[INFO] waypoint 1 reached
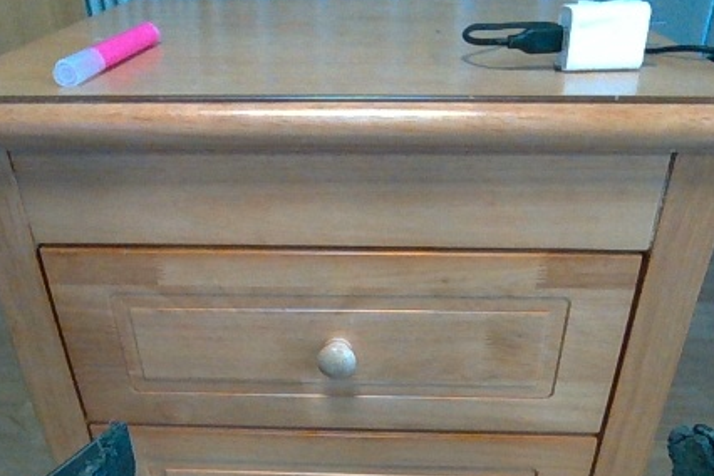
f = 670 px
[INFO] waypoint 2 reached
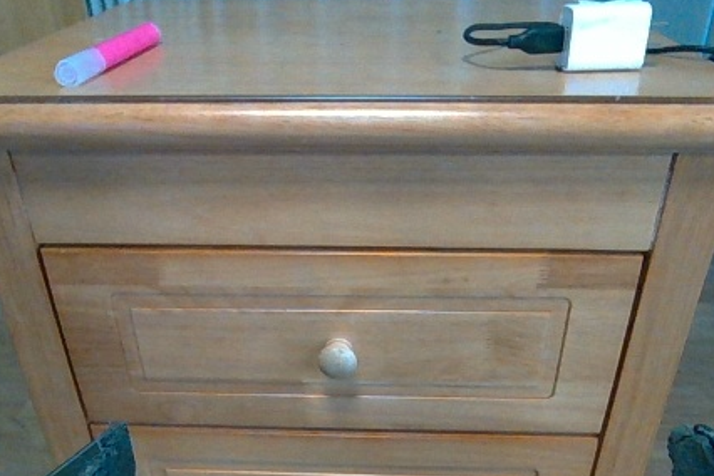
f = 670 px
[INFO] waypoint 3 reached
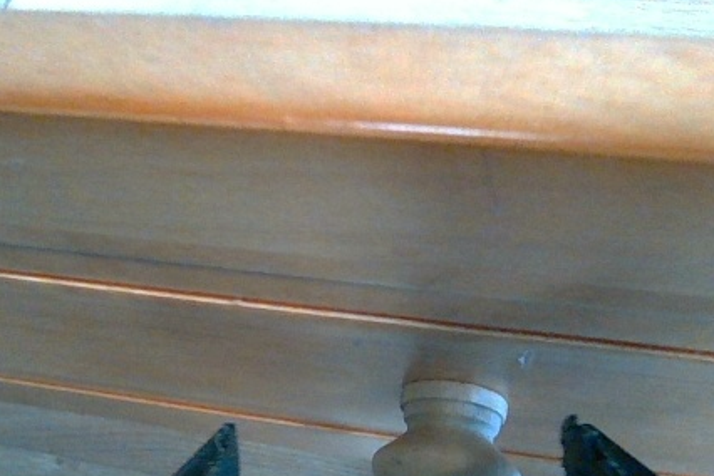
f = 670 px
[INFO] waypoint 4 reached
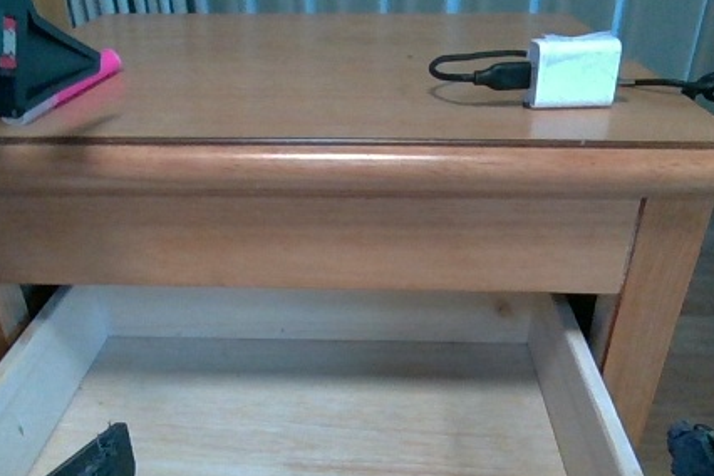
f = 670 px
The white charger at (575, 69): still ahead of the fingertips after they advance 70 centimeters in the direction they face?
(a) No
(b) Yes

a

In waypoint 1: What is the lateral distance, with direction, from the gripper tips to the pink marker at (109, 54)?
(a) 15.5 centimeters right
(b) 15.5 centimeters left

b

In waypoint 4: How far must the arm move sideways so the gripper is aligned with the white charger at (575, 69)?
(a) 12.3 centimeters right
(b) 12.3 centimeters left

a

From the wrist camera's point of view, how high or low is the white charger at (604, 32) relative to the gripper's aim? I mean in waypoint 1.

0.7 centimeters up

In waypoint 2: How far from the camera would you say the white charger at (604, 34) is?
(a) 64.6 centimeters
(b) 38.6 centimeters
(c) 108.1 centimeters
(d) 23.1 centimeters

b

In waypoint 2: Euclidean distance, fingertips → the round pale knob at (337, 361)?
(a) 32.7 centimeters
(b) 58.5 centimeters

a

